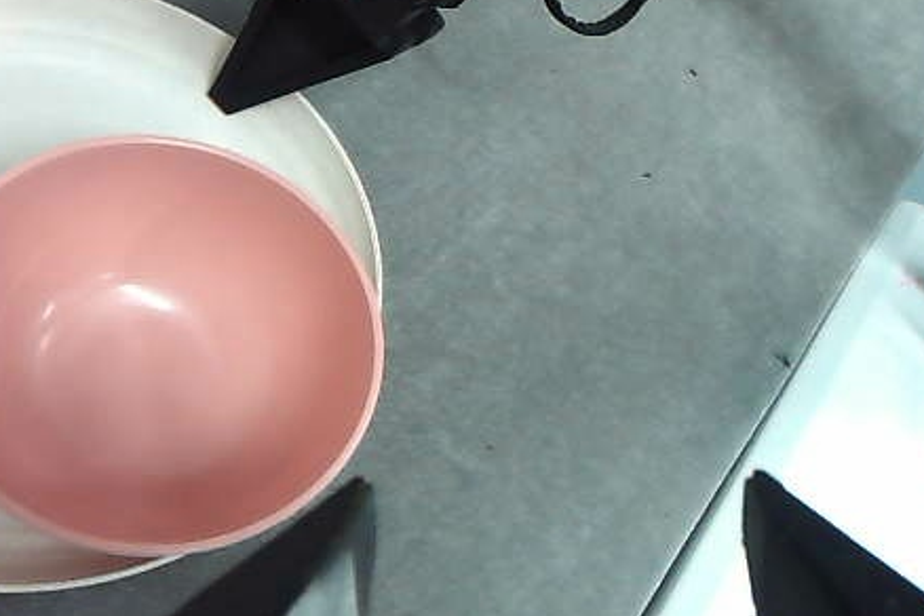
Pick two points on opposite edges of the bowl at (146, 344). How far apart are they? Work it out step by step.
Physical size ≈ 11.9 cm
Edge pixels: (147, 138), (147, 555)
Apparent size = 555 - 138 = 417 px
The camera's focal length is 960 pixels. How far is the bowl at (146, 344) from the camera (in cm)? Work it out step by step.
Depth = focal length * physical size / apparent size = 960 * 11.9 / 417 = 27.4 cm
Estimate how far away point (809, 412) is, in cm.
42.7
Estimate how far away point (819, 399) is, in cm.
43.2
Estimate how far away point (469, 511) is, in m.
0.340
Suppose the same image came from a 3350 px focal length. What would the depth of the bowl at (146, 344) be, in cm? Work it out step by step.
Depth = focal length * physical size / apparent size = 3350 * 11.9 / 417 = 95.6 cm
